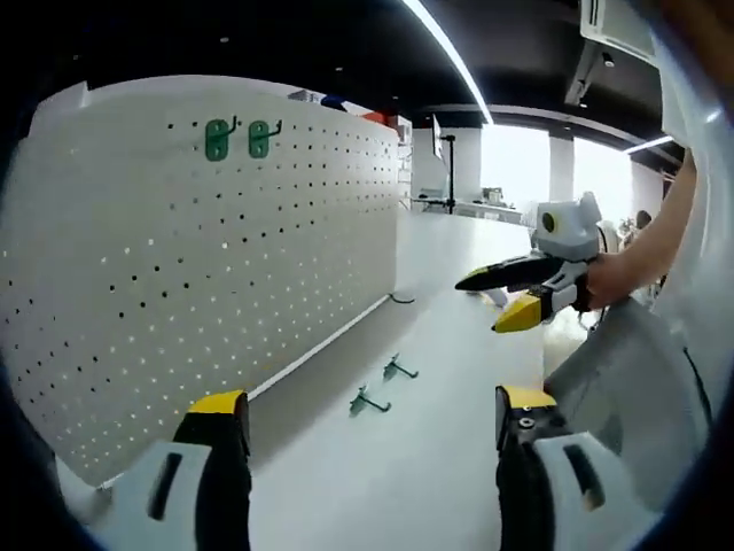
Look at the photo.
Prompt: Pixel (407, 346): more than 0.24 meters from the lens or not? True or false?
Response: True

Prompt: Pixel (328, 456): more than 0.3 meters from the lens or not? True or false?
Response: False

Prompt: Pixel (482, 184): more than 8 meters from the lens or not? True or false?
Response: False

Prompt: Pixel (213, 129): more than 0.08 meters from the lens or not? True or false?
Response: True

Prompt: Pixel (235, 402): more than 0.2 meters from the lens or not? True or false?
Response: False

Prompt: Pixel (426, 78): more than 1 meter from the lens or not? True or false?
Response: True

